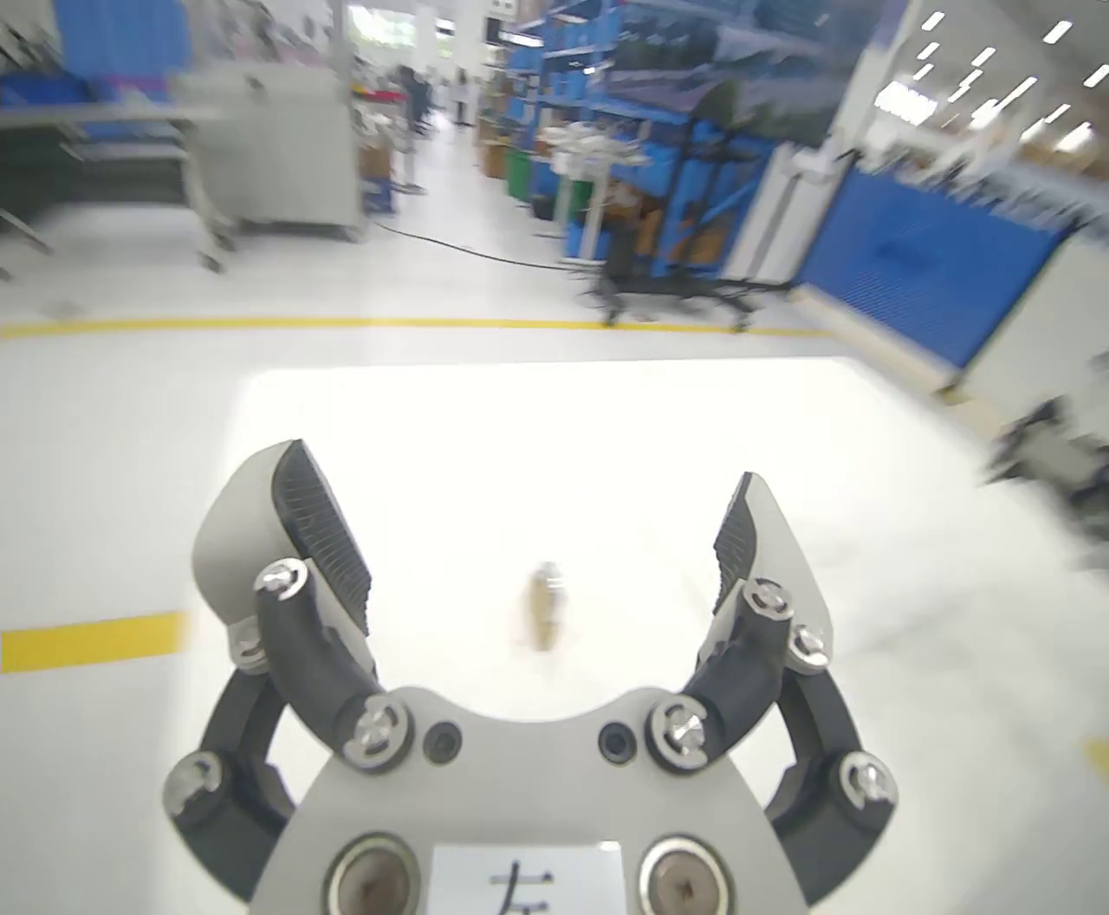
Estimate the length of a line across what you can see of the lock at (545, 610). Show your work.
Physical span ≈ 6.3 cm
Opposite edges: (545, 561), (545, 651)
Span in the image = 651 − 561 = 90 px
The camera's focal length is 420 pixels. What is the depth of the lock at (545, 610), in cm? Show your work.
Distance = focal length × physical span ÷ span in the image = 420 × 6.3 ÷ 90 = 29.4 cm
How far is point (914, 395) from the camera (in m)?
2.685
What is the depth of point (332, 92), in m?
2.220
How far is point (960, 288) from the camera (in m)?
2.516
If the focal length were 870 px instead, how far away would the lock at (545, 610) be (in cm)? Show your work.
Distance = focal length × physical span ÷ span in the image = 870 × 6.3 ÷ 90 = 60.9 cm
